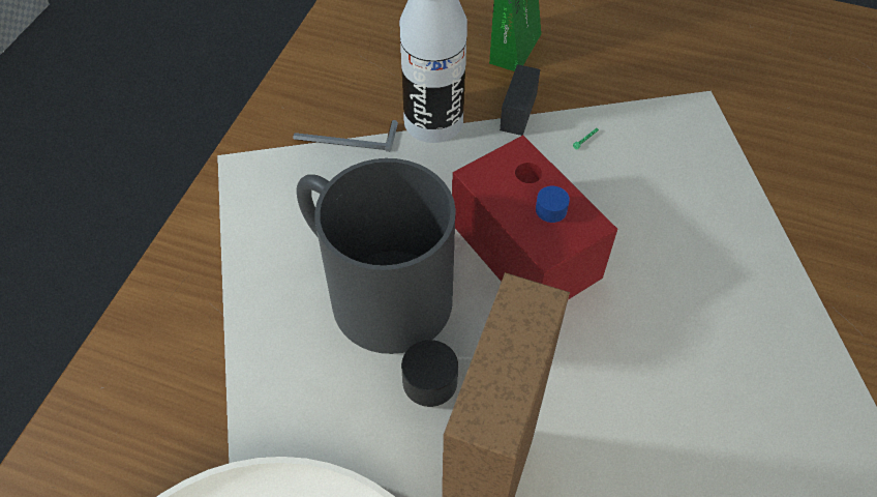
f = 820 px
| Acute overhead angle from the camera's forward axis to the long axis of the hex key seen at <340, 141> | 82° |
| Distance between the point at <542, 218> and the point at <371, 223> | 11.3 cm |
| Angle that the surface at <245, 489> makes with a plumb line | 53° |
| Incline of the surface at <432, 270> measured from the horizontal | 90° |
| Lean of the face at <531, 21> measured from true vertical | 10° |
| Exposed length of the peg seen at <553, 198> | 1.2 cm |
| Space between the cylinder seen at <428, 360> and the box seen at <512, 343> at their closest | 2.8 cm |
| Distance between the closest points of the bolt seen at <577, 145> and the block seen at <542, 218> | 6.1 cm |
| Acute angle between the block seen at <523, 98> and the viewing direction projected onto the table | 17° |
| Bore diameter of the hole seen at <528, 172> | 1.8 cm |
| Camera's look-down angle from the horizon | 55° |
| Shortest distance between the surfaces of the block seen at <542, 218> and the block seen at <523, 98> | 5.3 cm |
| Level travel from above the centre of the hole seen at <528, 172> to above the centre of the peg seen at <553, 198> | 3.4 cm |
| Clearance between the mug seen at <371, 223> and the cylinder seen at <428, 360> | 0.8 cm |
